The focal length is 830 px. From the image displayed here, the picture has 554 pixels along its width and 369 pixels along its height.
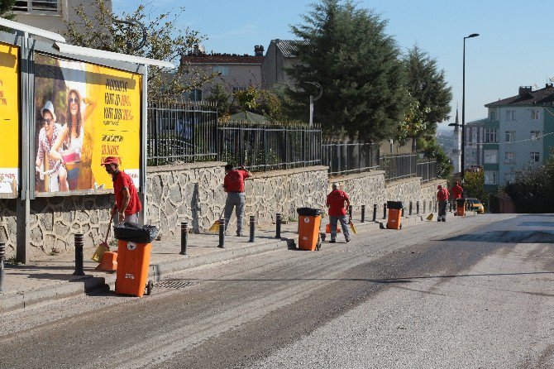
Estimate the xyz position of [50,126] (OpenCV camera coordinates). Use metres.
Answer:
(-3.87, -1.00, 14.30)

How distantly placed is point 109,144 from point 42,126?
7.21 ft

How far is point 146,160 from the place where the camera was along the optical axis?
17.6 meters

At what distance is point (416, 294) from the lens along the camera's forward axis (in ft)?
39.9

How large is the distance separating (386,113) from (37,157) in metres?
28.6

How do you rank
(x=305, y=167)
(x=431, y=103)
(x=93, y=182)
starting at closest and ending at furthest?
(x=93, y=182)
(x=305, y=167)
(x=431, y=103)

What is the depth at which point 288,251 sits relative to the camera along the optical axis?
752 inches

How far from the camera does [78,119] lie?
15109 mm

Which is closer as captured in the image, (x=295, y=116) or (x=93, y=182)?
(x=93, y=182)

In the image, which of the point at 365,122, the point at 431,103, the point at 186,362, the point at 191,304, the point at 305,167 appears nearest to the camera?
the point at 186,362

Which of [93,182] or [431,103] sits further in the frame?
[431,103]

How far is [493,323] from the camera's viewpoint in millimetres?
9914

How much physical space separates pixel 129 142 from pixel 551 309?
905 centimetres

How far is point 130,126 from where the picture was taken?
16719 millimetres

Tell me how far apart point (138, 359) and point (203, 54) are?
169 ft

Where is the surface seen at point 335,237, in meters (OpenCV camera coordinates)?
(1.56, 1.42, 22.28)

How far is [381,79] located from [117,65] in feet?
82.9

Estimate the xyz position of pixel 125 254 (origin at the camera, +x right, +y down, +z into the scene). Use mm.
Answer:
(-2155, 992, 11852)

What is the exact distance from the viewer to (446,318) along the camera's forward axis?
10.2 meters

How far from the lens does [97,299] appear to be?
37.7 feet

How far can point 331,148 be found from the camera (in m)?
33.9

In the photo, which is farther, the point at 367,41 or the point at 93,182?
the point at 367,41

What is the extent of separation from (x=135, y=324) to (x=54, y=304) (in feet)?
6.43
